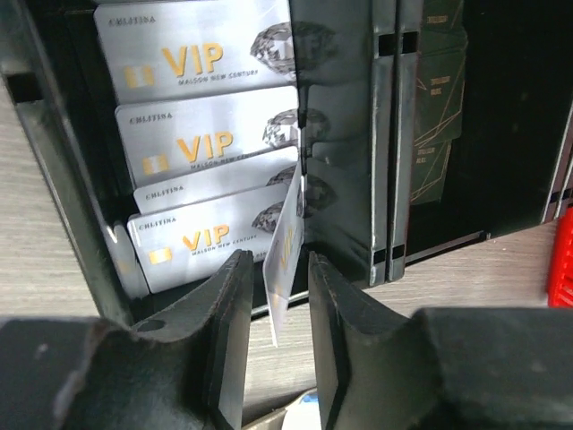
Input: Would a 0.068 m slot accommodate the whitish credit card at <174, 139> widthwise?
Output: yes
Input: The whitish credit card at <174, 139> — depth? No need to be exact.
Output: 0.17 m, roughly.
Input: Compute the real length of the whitish credit card at <174, 139>. No need to be exact.
Output: Roughly 0.09 m at its longest.
